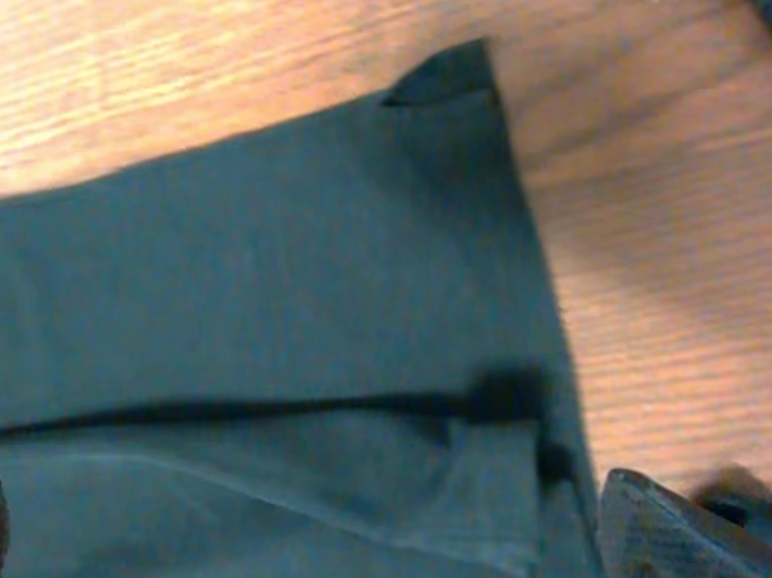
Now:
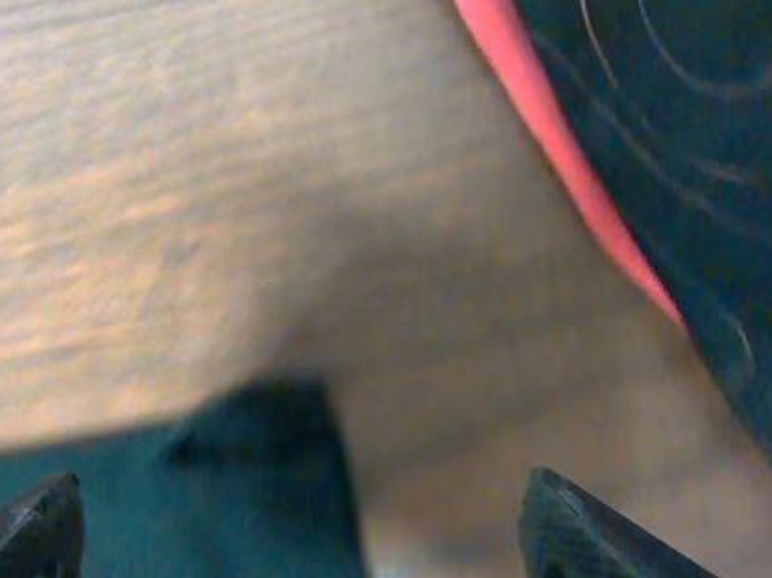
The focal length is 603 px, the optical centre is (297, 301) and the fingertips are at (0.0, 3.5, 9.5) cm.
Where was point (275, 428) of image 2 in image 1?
[453, 80]
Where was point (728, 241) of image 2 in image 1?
out of view
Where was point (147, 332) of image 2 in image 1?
[363, 39]
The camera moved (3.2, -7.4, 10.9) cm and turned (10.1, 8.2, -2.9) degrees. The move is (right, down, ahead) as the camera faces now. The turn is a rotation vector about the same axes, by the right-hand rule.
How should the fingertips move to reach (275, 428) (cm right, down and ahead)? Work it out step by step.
Match in image 1: (453, 80)
Lens distortion: small
With the camera's turn undone = (453, 80) rotated by (-10.1, -8.2, 2.9) degrees = (366, 204)
Shift in y = 204 - 428 = -224 px
Pixels from centre = 204 - 301 = -97 px
Depth = (focal length × move down - pixels from centre × move ahead) / shift = (603 × (-7.4) - (-97) × 10.9) / (-224) = (-4462.2 - (-1057.3)) / (-224) = -3404.9 / (-224) = 15.2 cm
Right of the camera = (x - centre x) × depth / focal length = (275 - 297) × 15.2 / 603 = -0.6 cm
Down from the camera = (y - centre y) × depth / focal length = (428 - 301) × 15.2 / 603 = 3.2 cm
From the fingertips = (right, down, depth) - fingertips = (-0.6, 3.2, 15.2) - (0.0, 3.5, 9.5) = (-0.6, -0.3, 5.7) cm
Between the fingers? no
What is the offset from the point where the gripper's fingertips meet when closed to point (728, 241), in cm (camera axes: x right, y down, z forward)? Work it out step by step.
Match in image 1: out of view, so can't triangulate
Depth ≈ 13.8 cm
Right of the camera = (x - centre x) × depth / focal length = (728 - 297) × 13.8 / 603 = 9.9 cm
Down from the camera = (y - centre y) × depth / focal length = (241 - 301) × 13.8 / 603 = -1.4 cm
From the fingertips = (right, down, depth) - fingertips = (9.9, -1.4, 13.8) - (0.0, 3.5, 9.5) = (9.9, -4.9, 4.3) cm
Between the fingers? no
